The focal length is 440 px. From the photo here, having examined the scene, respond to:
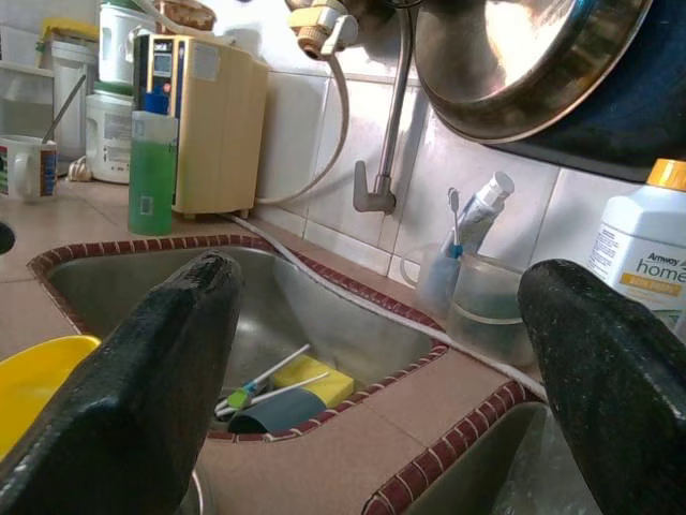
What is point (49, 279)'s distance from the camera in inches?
19.05

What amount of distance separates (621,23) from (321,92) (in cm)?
45.0

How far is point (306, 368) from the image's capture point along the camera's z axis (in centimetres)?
60.7

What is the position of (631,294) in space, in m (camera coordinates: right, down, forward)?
(0.246, 0.036, 0.364)

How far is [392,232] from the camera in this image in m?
0.643

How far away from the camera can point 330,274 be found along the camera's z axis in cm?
63.1

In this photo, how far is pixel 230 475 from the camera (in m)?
0.250

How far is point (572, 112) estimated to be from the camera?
42.1cm

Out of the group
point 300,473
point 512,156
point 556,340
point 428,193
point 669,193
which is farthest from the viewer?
point 428,193

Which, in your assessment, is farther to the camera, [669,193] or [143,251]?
[143,251]

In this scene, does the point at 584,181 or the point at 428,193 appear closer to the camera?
the point at 584,181

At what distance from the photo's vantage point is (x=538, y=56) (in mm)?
396

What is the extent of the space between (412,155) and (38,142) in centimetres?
61.1

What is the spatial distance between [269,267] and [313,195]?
0.150 metres

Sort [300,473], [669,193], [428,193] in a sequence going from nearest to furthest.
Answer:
[300,473] < [669,193] < [428,193]

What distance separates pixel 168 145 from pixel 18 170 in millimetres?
253

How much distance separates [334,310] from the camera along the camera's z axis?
1.973ft

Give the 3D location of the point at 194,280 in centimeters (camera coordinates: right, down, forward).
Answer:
(-2.8, 0.5, 8.0)

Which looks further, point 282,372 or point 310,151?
point 310,151

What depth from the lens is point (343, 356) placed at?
59.8cm

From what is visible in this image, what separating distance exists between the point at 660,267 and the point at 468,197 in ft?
0.795

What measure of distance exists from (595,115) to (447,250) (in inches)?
7.95

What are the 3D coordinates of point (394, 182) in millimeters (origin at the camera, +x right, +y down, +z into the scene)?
(77, -102, 631)
